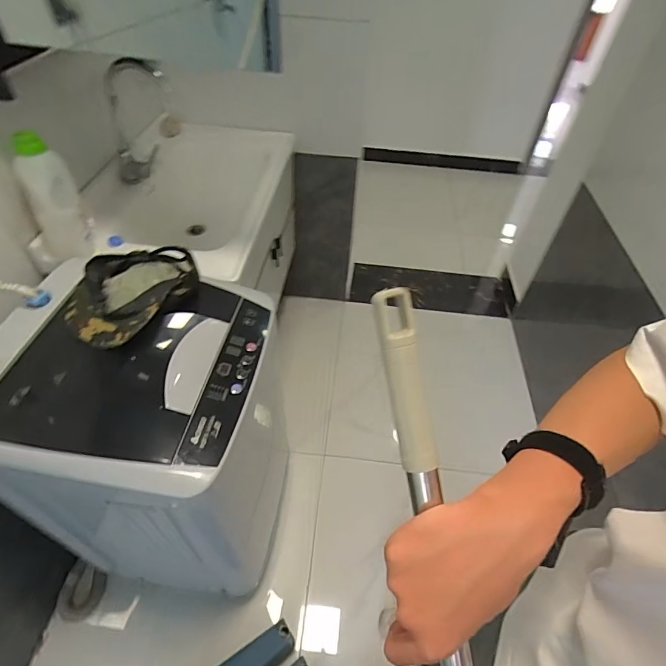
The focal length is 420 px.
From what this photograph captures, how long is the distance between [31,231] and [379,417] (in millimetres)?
1175

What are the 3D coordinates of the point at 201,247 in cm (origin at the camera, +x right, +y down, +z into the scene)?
(-48.5, -31.6, 153.5)

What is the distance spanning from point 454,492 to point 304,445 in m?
0.52

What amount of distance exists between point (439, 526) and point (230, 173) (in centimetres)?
153.7

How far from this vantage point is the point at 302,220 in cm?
162.9

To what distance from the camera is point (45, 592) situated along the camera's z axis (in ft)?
3.34

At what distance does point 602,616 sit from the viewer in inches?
11.97

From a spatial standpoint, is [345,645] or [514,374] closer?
[345,645]

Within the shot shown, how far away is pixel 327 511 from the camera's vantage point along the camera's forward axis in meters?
1.35

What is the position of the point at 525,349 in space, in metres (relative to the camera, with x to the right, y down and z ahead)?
(0.901, 0.078, 1.954)

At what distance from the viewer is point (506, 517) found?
287 mm

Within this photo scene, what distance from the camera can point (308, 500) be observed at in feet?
4.44

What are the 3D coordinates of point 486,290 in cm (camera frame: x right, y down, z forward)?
(75.3, -21.0, 205.2)

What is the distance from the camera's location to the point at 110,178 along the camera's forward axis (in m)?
1.24

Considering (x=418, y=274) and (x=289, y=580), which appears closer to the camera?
(x=289, y=580)

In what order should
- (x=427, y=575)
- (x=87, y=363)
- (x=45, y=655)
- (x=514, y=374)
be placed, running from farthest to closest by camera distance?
(x=514, y=374), (x=45, y=655), (x=87, y=363), (x=427, y=575)

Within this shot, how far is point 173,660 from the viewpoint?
1.07 m

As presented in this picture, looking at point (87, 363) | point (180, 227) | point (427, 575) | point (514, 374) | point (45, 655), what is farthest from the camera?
point (514, 374)

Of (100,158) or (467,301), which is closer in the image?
(100,158)

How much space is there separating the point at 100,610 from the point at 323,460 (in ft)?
2.37

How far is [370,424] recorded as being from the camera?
1.53m

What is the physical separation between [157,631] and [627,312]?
6.505 ft

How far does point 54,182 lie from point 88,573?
1000 millimetres
